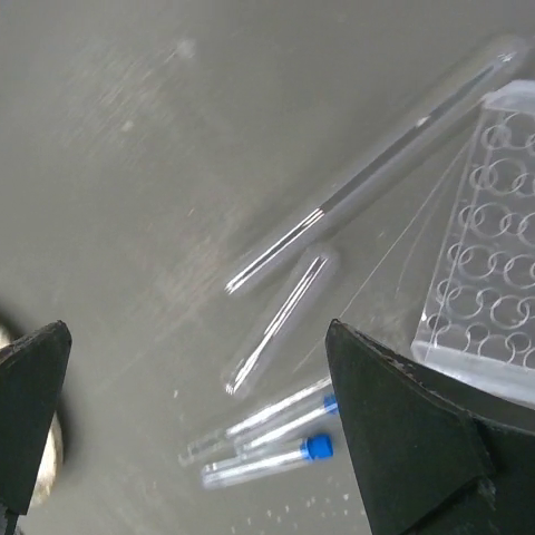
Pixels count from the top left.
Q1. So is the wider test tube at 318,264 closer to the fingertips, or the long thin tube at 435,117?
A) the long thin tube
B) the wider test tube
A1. B

